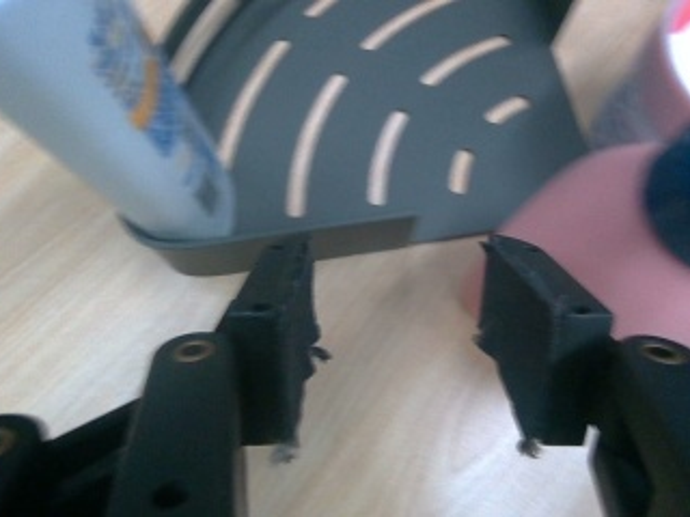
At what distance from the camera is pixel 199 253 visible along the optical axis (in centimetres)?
19.4

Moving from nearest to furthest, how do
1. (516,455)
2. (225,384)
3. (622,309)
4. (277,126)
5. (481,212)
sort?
(225,384) → (622,309) → (516,455) → (481,212) → (277,126)

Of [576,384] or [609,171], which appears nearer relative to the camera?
[576,384]

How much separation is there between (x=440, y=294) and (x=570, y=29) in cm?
17.4

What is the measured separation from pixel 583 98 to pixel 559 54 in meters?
0.030

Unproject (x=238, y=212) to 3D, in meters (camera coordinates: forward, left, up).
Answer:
(0.231, 0.052, 0.023)

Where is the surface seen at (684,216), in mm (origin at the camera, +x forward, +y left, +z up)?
(99, -73, 9)

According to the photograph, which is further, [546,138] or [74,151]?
[546,138]

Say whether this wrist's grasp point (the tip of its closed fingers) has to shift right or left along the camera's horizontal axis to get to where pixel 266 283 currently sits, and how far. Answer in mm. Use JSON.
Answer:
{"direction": "left", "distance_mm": 28}

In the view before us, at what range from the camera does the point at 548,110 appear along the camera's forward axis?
24.1cm

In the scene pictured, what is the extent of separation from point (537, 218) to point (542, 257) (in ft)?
0.165

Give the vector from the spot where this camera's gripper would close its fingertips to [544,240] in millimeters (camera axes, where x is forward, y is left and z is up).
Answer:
(23, -46, 12)

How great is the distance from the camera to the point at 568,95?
244 millimetres

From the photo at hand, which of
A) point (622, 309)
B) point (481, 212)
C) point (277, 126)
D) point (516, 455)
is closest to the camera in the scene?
point (622, 309)

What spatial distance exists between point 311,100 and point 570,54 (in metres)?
0.146

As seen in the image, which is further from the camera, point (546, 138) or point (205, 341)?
point (546, 138)

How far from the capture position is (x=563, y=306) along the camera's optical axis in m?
0.075

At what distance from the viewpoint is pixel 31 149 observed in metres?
0.249

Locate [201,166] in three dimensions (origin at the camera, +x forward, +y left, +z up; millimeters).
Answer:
(179, 55, 35)

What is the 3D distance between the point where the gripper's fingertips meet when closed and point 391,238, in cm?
9.6

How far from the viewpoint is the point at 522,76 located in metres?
0.248

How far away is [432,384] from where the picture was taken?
0.670 ft

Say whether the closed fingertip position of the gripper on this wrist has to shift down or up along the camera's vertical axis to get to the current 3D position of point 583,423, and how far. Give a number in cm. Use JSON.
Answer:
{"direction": "down", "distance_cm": 2.2}

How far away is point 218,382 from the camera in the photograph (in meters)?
0.066

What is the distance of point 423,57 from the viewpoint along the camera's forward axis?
25.5cm

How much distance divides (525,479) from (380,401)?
6.7 cm
